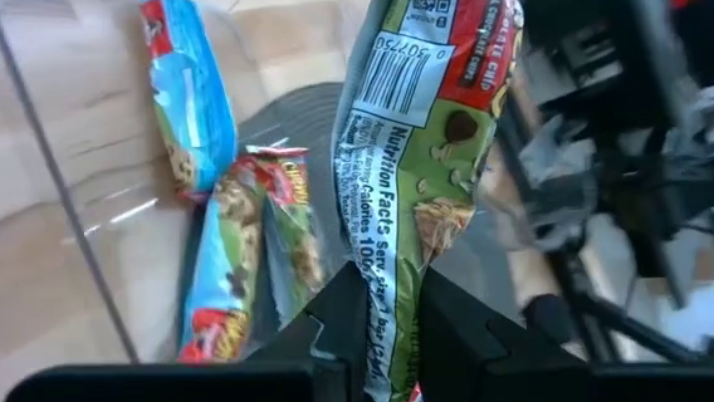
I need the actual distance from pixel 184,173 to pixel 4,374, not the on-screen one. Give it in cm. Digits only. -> 11.7
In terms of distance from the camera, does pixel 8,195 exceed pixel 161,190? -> Nope
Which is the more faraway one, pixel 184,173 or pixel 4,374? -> pixel 184,173
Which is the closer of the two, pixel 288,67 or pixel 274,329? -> pixel 274,329
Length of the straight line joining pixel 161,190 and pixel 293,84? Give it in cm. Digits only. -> 13.4
